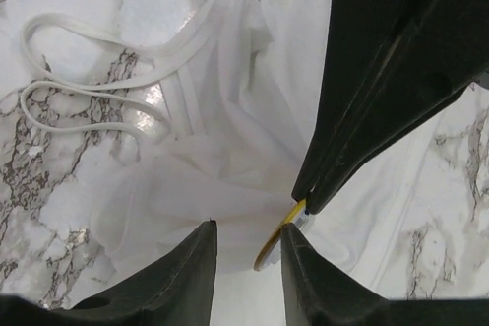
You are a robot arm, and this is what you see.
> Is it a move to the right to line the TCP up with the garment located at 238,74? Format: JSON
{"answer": false}
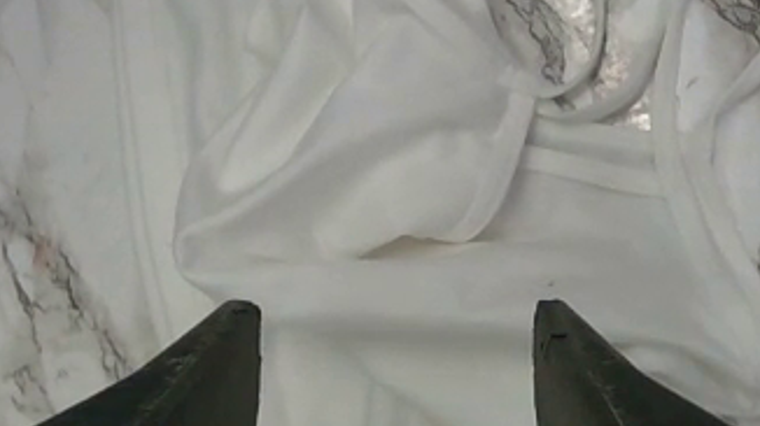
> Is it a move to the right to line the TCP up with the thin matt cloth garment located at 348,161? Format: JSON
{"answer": false}
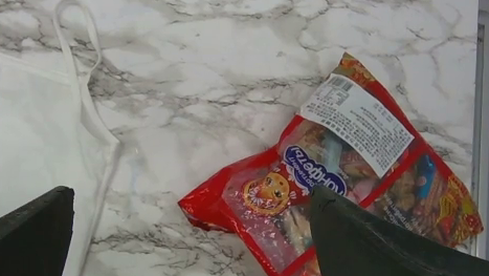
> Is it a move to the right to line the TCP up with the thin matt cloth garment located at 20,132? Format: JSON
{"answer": false}
